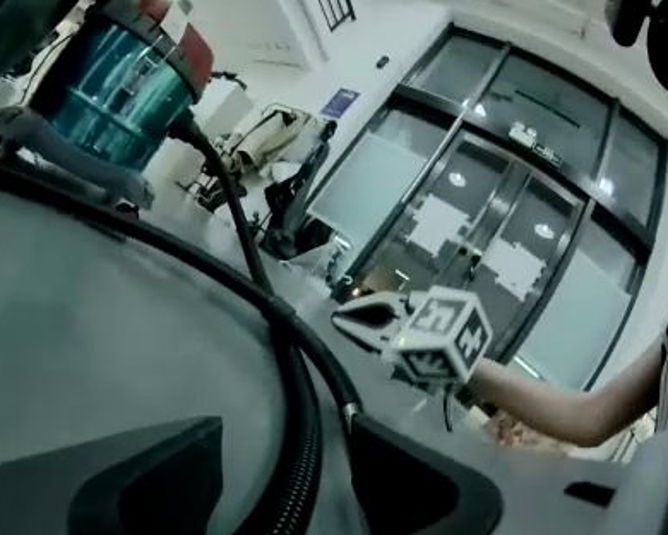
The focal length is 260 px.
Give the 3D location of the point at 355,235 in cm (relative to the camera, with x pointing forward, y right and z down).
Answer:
(286.0, 23.6, -34.7)

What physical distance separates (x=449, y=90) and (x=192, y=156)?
3.369 meters

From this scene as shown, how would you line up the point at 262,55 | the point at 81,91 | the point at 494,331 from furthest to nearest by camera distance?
1. the point at 262,55
2. the point at 494,331
3. the point at 81,91

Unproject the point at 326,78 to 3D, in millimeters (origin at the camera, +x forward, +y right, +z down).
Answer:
(3064, -21, -2485)

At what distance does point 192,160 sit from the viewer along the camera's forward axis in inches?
108.63

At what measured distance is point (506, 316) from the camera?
2296mm

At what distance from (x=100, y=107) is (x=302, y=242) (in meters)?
2.784

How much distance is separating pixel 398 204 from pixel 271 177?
1326 mm

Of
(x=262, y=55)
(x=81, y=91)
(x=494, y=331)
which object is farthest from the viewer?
(x=262, y=55)

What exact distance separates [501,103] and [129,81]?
394.1 centimetres

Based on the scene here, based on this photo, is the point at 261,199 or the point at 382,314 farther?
the point at 261,199

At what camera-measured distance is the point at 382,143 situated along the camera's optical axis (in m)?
3.054

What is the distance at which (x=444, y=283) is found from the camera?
2.503 meters

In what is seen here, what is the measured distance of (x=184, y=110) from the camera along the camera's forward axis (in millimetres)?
487

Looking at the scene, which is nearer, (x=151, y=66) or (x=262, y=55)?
(x=151, y=66)

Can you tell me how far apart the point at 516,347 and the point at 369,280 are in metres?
1.565

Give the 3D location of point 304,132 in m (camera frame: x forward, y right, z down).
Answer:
(2.437, -0.262, -1.336)

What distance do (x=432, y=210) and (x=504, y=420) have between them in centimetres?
207.9

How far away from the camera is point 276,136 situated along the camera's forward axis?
2.456 meters

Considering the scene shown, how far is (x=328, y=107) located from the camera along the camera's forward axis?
9.605ft

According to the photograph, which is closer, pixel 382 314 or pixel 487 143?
pixel 382 314

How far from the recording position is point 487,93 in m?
2.898

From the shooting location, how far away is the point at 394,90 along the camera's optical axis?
10.032ft
